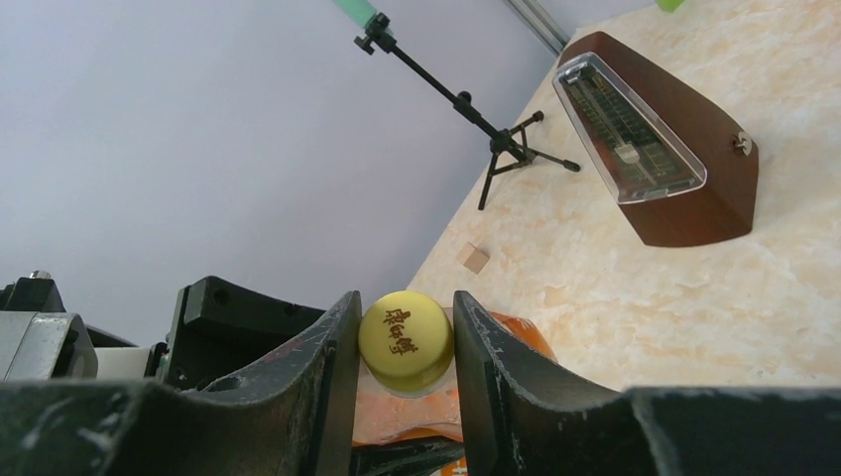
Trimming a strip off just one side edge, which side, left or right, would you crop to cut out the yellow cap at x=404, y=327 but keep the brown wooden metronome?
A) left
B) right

A

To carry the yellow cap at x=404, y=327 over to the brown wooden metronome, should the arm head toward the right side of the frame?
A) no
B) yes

B

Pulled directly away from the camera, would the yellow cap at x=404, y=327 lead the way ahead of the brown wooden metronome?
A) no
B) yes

A

